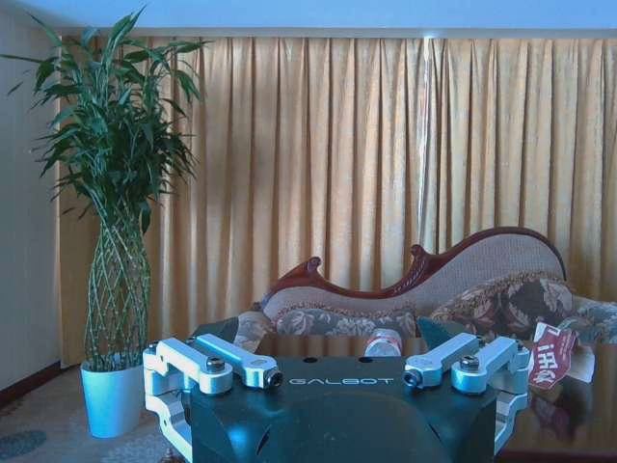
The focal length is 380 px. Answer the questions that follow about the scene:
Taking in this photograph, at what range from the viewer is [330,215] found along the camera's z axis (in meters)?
2.613

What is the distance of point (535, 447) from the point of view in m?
0.474

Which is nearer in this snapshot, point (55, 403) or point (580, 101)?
point (55, 403)

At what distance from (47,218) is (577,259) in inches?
142.97

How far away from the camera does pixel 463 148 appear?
8.493ft

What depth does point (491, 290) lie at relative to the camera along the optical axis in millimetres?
1804

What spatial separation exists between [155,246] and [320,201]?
1187 millimetres

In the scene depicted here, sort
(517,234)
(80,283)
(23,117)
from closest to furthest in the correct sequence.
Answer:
(517,234)
(23,117)
(80,283)

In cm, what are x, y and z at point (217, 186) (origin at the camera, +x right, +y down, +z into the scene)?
(-63.5, -34.3, 261.8)

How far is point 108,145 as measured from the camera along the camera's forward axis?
1.791m

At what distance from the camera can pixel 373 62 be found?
257.0 cm

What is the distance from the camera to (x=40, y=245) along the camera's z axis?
248.3 centimetres

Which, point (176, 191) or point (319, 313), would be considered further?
point (176, 191)

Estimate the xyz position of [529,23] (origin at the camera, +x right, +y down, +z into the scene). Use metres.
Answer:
(1.318, -1.272, 2.246)

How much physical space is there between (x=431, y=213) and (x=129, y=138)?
1.888 meters

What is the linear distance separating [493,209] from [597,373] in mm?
2094

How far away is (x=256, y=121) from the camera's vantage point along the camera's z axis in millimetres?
2599

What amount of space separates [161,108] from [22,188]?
3.580 feet

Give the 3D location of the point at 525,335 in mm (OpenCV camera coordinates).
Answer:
(993, 453, 1725)

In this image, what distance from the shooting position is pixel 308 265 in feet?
6.818

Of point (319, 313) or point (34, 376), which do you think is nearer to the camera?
point (319, 313)

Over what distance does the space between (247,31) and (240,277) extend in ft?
5.423

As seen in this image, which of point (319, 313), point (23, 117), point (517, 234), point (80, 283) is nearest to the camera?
point (319, 313)
